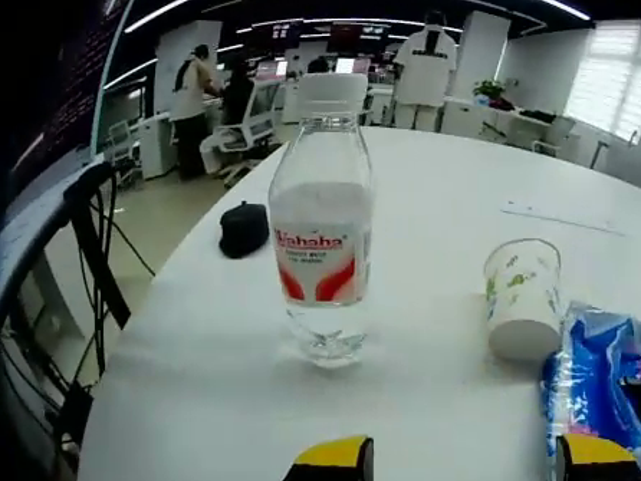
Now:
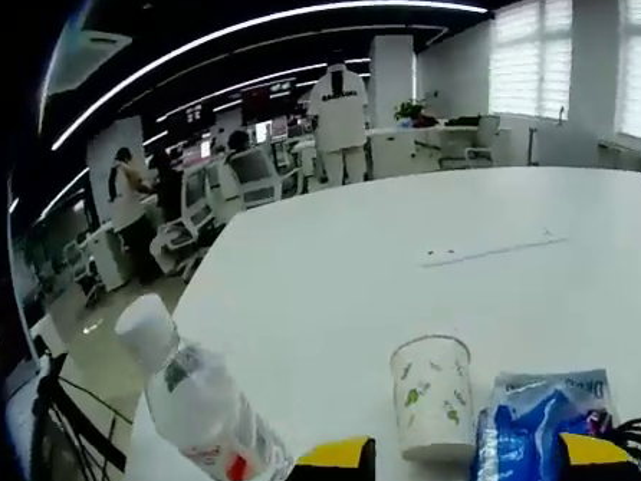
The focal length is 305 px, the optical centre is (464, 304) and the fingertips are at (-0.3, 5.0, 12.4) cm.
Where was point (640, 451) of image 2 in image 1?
out of view
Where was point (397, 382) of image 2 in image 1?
[498, 272]
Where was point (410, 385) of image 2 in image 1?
[516, 271]
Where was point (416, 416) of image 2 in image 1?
[520, 296]
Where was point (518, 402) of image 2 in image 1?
[591, 323]
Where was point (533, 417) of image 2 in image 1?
[604, 338]
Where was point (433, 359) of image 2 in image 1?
[539, 256]
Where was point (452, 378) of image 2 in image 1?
[552, 276]
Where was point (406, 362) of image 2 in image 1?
[511, 254]
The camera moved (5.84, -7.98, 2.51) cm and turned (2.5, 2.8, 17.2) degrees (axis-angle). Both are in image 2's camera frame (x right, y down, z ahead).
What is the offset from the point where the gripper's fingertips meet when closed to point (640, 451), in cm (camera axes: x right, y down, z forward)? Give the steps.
Match in image 1: out of view, so can't triangulate
Depth: about 19.7 cm
Right of the camera: about 14.3 cm
Down from the camera: about 12.0 cm
From the fingertips = (right, down, depth) - fingertips = (14.3, 12.0, 19.7) - (-0.3, 5.0, 12.4) = (14.6, 7.0, 7.3) cm
Between the fingers? no
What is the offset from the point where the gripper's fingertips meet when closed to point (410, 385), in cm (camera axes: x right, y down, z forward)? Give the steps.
Match in image 1: (516, 271)
Lens distortion: small
With the camera's turn undone = (516, 271) rotated by (-2.5, -2.8, -17.2) degrees = (491, 273)
Shift in y = 273 - 385 = -112 px
Pixels from centre = 273 - 304 = -31 px
Depth = (focal length * move down - pixels from centre * move ahead) / shift = (305 * (-7.98) - (-31) * 2.51) / (-112) = (-2433.9 - (-77.81)) / (-112) = -2356.09 / (-112) = 21.0 cm
Right of the camera: about -3.9 cm
Down from the camera: about 5.8 cm
From the fingertips = (right, down, depth) - fingertips = (-3.9, 5.8, 21.0) - (-0.3, 5.0, 12.4) = (-3.6, 0.8, 8.6) cm
Between the fingers? no
